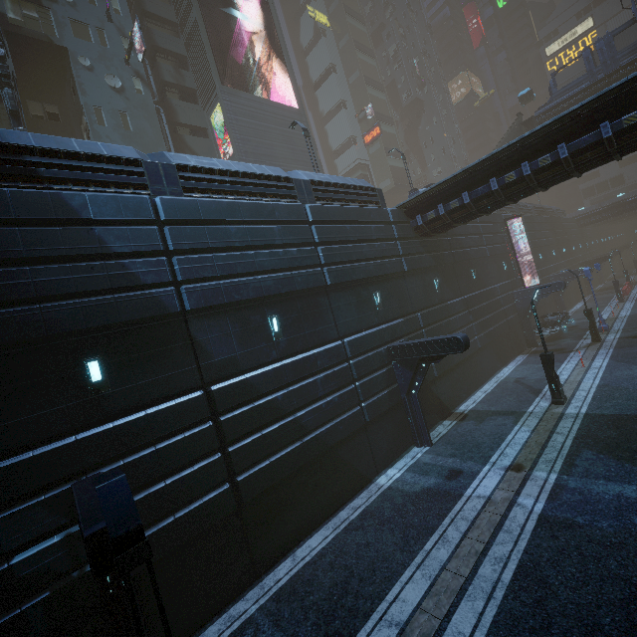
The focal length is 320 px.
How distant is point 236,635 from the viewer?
791 centimetres

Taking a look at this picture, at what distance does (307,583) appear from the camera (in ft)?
29.1

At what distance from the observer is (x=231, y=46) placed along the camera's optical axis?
42156 millimetres

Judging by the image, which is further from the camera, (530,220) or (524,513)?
(530,220)

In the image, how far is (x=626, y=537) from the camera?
7578 mm

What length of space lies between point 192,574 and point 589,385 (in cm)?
1931

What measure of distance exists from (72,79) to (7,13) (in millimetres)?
3703

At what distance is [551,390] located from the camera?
15.3 m

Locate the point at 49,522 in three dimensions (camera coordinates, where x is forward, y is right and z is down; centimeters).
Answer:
(681, -576, 435)

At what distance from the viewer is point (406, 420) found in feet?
50.3

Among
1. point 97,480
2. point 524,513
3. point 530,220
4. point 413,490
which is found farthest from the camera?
point 530,220

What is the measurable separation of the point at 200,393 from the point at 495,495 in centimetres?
983

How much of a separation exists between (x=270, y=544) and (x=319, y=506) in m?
2.14

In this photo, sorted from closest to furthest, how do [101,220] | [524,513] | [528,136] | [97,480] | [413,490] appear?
[97,480] → [101,220] → [524,513] → [413,490] → [528,136]

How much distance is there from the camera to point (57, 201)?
7.96m

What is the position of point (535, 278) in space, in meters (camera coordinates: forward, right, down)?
(32.09, 21.91, -4.06)

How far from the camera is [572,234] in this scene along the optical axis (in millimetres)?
48125

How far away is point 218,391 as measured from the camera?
962cm

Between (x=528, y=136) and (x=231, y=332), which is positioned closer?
(x=231, y=332)

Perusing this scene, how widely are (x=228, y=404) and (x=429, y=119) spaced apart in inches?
2739

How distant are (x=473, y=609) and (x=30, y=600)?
9.24 meters

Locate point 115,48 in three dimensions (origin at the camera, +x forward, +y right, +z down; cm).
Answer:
(2230, -1418, -1892)
